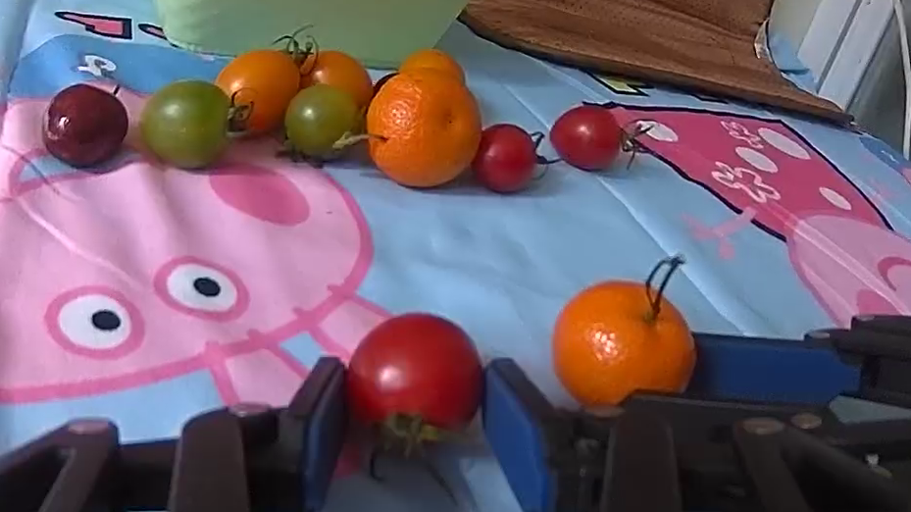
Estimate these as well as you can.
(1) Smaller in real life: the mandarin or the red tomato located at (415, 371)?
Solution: red tomato
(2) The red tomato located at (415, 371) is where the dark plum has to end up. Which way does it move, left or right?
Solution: right
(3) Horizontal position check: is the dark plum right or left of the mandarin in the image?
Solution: left
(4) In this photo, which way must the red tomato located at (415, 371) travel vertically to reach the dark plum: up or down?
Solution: up
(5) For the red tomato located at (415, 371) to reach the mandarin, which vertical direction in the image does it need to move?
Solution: up
